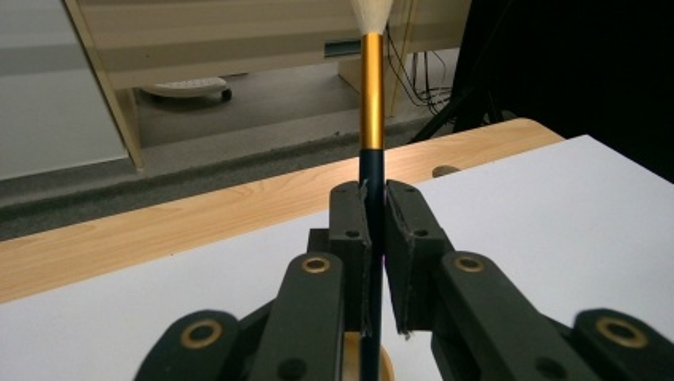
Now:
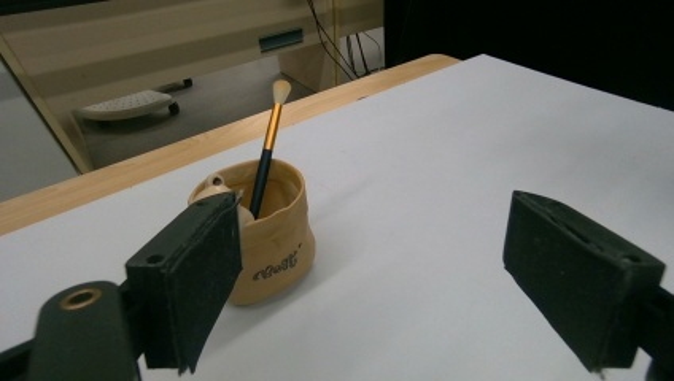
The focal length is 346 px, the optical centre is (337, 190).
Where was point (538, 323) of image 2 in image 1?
out of view
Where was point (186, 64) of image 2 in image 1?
[249, 57]
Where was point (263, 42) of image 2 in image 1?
[328, 47]
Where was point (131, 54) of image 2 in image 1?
[196, 41]
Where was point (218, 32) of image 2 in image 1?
[286, 31]
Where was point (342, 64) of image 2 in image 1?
[404, 80]
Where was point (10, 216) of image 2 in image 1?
[41, 256]
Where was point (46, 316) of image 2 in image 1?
on the gripper
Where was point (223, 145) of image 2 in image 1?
[278, 203]
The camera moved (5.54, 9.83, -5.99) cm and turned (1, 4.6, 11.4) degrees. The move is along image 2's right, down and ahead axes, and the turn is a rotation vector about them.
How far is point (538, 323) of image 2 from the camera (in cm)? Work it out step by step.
Match in image 1: out of view, so can't triangulate
Depth ~ 23.4 cm
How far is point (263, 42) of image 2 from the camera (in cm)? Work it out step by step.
Match in image 1: (328, 47)
Lens distortion: small
With the camera's turn undone = (328, 47) rotated by (-1, -4.6, -11.4) degrees = (273, 60)
Disparity in y = 60 - 42 = 18 px
Pixels from centre = 60 - 190 = -130 px
Depth = (focal length * move down - pixels from centre * move ahead) / disparity = (346 * 9.83 - (-130) * (-5.99)) / 18 = (3401.18 - 778.7) / 18 = 2622.48 / 18 = 145.7 cm
